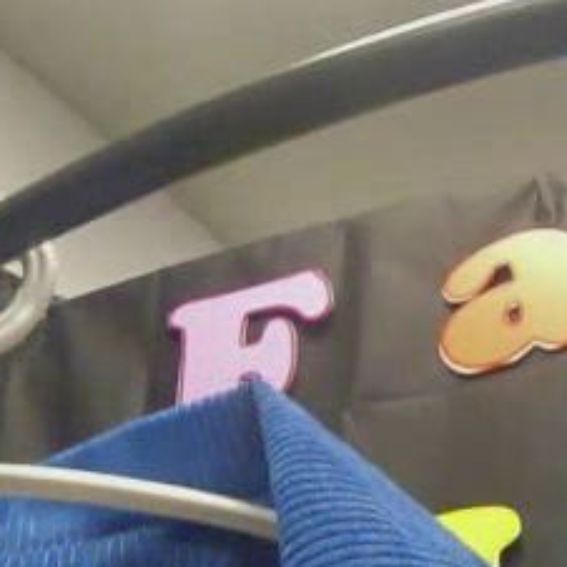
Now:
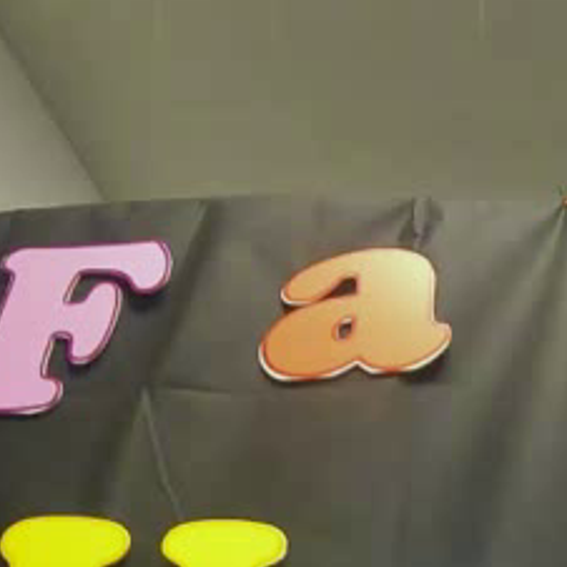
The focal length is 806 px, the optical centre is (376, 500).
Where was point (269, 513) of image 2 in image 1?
[497, 495]
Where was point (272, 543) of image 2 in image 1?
[506, 521]
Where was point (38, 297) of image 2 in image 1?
[214, 346]
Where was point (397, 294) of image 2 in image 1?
[551, 272]
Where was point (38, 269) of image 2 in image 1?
[205, 320]
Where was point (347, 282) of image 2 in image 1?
[501, 270]
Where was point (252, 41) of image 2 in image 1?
[304, 54]
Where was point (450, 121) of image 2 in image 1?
[518, 85]
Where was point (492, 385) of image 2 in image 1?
out of view
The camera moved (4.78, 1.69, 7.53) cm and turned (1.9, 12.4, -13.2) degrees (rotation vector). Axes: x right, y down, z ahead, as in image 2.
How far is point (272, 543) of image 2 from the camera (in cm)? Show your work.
Match in image 1: (506, 521)
Lens distortion: too large to triangulate
Depth by eye ~ 77.7 cm
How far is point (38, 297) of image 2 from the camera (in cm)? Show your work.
Match in image 1: (214, 346)
Lens distortion: too large to triangulate
Depth by eye ~ 98.7 cm
